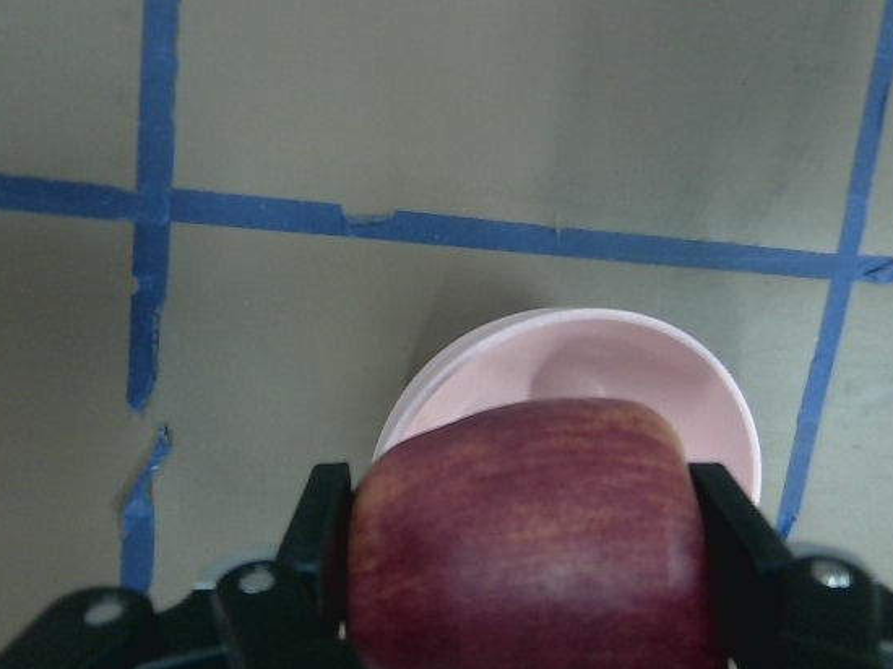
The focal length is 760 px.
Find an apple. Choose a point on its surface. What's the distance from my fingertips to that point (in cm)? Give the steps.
Where the fingertips would meet: at (517, 505), depth ≈ 15.9 cm
Apple: at (531, 574), depth ≈ 12.6 cm
Forward = object depth − fingertip depth = 12.6 − 15.9 = -3.3 cm
Right of the fingertips ≈ 0.0 cm
Down from the fingertips ≈ 0.3 cm
Straight-line distance = √(forward² + right² + down²) = √((-3.3)² + 0.0² + 0.3²) = 3.3 cm
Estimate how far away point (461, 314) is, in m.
0.249
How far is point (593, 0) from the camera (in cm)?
23.7
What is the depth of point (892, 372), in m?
0.300
